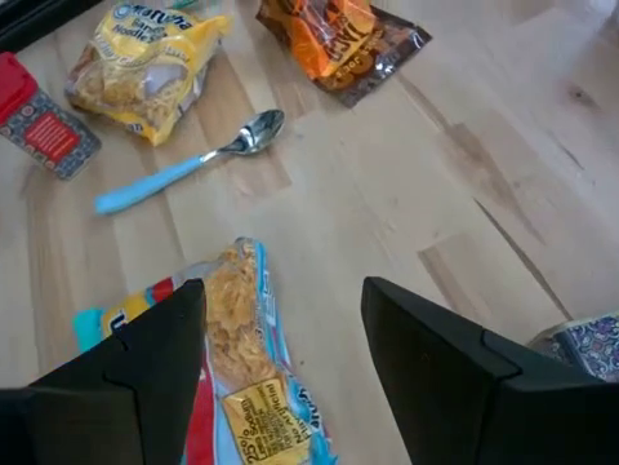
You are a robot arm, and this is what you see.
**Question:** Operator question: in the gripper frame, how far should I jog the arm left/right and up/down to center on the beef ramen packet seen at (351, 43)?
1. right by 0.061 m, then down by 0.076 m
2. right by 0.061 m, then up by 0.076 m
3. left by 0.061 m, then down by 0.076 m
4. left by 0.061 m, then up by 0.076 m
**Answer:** 2

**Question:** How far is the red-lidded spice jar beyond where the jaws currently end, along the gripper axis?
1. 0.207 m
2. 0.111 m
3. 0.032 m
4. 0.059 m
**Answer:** 1

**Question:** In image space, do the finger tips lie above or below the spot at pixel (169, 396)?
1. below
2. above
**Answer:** 2

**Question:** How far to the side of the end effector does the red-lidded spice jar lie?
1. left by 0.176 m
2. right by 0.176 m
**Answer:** 1

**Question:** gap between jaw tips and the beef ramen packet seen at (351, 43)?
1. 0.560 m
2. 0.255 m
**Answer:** 2

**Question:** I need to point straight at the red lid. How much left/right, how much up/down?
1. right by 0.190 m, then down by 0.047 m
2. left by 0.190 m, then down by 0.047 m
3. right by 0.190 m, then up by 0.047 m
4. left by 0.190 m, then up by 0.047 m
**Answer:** 4

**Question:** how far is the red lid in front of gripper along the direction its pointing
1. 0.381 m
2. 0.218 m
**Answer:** 2

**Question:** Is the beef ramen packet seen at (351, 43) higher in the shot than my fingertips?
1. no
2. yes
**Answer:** 2

